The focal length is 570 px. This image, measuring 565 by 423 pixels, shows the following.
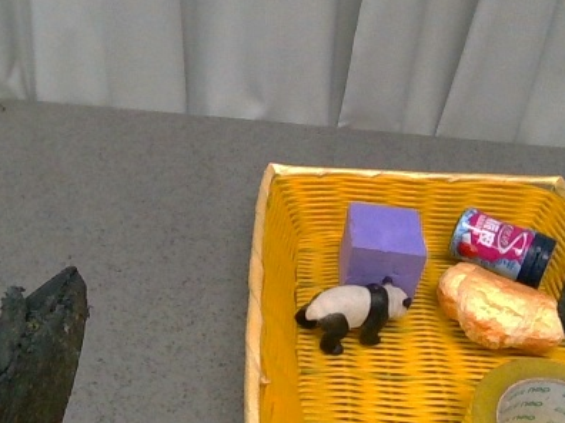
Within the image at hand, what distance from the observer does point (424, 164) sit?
2.217 ft

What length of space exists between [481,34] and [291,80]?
0.738ft

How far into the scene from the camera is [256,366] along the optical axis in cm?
34.0

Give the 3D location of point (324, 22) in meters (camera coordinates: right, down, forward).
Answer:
(0.049, -0.219, 0.647)

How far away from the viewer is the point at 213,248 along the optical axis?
20.81 inches

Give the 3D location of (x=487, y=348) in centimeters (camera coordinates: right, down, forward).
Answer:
(15.9, 10.6, 45.1)

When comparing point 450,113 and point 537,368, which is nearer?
point 537,368

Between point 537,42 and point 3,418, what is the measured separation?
2.291 feet

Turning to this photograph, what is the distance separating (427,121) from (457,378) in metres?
0.389

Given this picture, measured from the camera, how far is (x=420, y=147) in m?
0.709

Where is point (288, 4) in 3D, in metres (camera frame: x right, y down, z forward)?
(0.007, -0.236, 0.639)

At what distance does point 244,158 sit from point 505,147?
33.5 centimetres

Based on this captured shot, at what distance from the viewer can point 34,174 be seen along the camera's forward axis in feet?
1.992

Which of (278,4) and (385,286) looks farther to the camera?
(278,4)

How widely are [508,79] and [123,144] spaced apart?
465 mm

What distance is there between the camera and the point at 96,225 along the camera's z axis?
1.788 ft

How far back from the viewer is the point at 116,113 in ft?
2.387

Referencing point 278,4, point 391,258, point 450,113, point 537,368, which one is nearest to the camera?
point 537,368

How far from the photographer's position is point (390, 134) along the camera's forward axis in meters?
0.730

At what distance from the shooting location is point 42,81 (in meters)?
0.726

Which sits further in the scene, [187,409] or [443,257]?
[443,257]

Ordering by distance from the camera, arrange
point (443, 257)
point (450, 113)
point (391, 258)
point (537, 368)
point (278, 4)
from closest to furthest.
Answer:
point (537, 368) < point (391, 258) < point (443, 257) < point (278, 4) < point (450, 113)

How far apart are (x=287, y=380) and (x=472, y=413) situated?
11.6 cm
